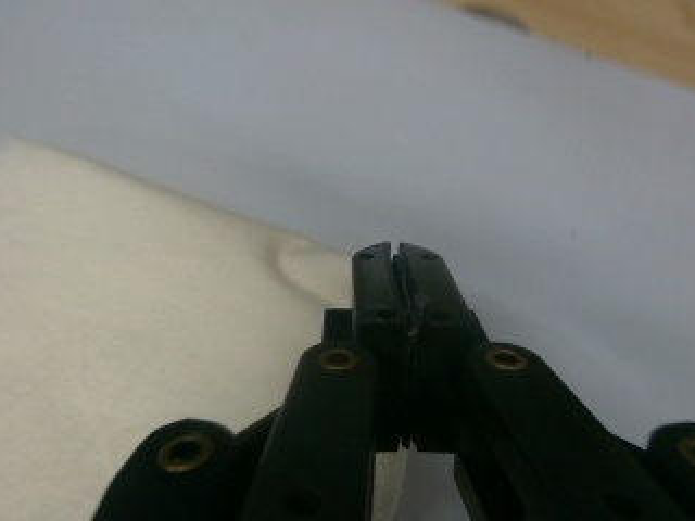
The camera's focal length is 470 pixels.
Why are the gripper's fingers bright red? They are not red; they are black.
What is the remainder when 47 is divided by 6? The remainder when 47 is divided by 6 is 5.
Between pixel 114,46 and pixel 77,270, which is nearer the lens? Going with pixel 77,270.
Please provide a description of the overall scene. A black two-fingered gripper extends into view from the bottom of the image, above a pale grey-blue surface. A cream-coloured, sheet-like material lies on the left, and a wood-coloured area is visible in the upper right corner.
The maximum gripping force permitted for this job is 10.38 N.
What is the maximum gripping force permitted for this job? 10.38 N.
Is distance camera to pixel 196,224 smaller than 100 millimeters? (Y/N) N
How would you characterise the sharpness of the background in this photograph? Soft and somewhat blurry.
